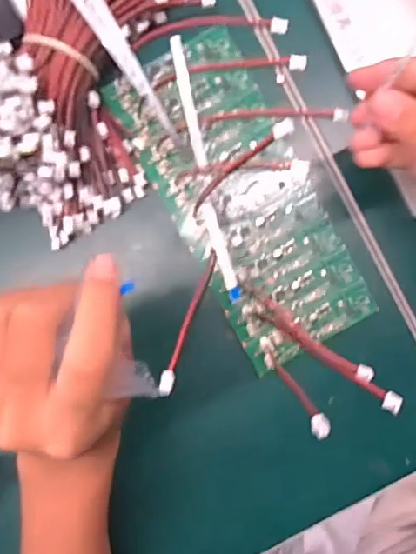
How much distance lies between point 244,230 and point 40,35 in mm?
152

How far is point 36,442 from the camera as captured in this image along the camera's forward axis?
215 mm

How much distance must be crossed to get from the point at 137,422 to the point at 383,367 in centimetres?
15.8

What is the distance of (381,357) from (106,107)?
0.746 ft

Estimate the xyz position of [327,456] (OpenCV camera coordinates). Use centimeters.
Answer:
(7.8, 11.7, 33.8)

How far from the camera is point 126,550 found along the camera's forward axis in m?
0.33

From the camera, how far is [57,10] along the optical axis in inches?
11.81

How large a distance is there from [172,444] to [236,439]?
0.132ft

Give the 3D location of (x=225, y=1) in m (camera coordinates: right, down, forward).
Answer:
(0.012, -0.167, 0.331)

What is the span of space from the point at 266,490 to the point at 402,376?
11.3cm

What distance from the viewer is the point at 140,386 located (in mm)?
217

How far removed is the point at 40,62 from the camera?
29.8 centimetres

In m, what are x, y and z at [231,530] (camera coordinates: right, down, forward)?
(0.015, 0.160, 0.333)

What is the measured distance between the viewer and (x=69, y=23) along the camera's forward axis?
30.0 cm

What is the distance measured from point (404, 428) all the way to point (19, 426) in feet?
0.74

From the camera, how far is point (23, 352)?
0.21m

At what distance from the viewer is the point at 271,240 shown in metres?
0.33

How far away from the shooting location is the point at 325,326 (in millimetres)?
323
